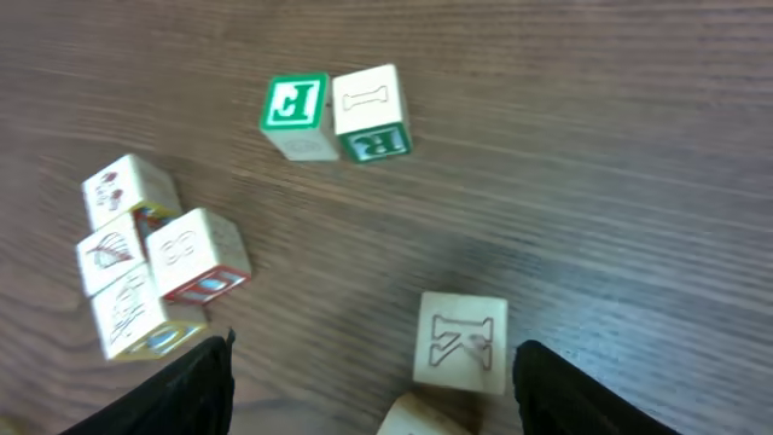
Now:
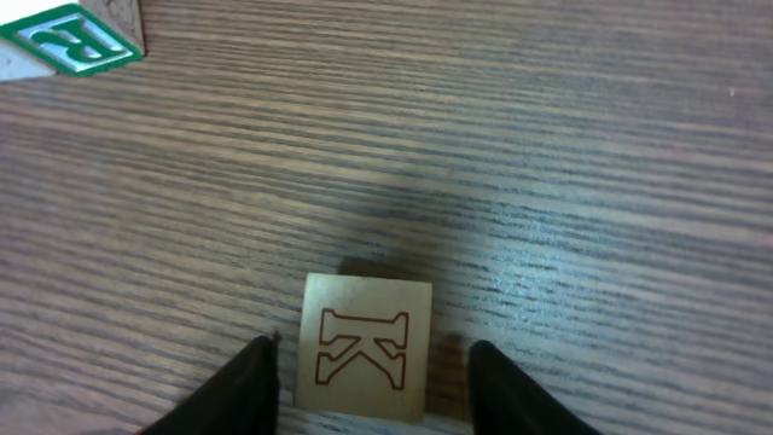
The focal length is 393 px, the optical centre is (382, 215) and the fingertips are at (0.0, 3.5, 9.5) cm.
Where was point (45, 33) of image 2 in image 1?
[365, 137]
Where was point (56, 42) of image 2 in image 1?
[365, 143]
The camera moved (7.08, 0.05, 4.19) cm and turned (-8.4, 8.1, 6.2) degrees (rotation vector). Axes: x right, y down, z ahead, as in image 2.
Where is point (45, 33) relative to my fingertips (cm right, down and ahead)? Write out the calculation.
Same point in image 1: (365, 137)
Lens distortion: small
Without the rotation = (365, 137) rotated by (8.4, -8.1, -6.2) degrees = (295, 78)
Parallax in x = 295 - 45 = 250 px
Pixels from centre = 295 - 382 = -87 px
Depth = (focal length * move right - pixels from centre * move ahead) / parallax = (393 * 7.08 - (-87) * 4.19) / 250 = (2782.44 - (-364.53)) / 250 = 3146.97 / 250 = 12.6 cm
Right of the camera = (x - centre x) * depth / focal length = (45 - 382) * 12.6 / 393 = -10.8 cm
Down from the camera = (y - centre y) * depth / focal length = (33 - 215) * 12.6 / 393 = -5.8 cm
From the fingertips = (right, down, depth) - fingertips = (-10.8, -5.8, 12.6) - (0.0, 3.5, 9.5) = (-10.8, -9.3, 3.1) cm
Between the fingers? no
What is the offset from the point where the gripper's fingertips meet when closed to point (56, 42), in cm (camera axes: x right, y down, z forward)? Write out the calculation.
Same point in image 1: (365, 143)
Lens distortion: small
Without the rotation = (365, 143) rotated by (8.4, -8.1, -6.2) degrees = (295, 85)
Parallax in x = 295 - 56 = 239 px
Pixels from centre = 295 - 382 = -87 px
Depth = (focal length * move right - pixels from centre * move ahead) / parallax = (393 * 7.08 - (-87) * 4.19) / 239 = (2782.44 - (-364.53)) / 239 = 3146.97 / 239 = 13.2 cm
Right of the camera = (x - centre x) * depth / focal length = (56 - 382) * 13.2 / 393 = -10.9 cm
Down from the camera = (y - centre y) * depth / focal length = (42 - 215) * 13.2 / 393 = -5.8 cm
From the fingertips = (right, down, depth) - fingertips = (-10.9, -5.8, 13.2) - (0.0, 3.5, 9.5) = (-10.9, -9.3, 3.7) cm
Between the fingers? no
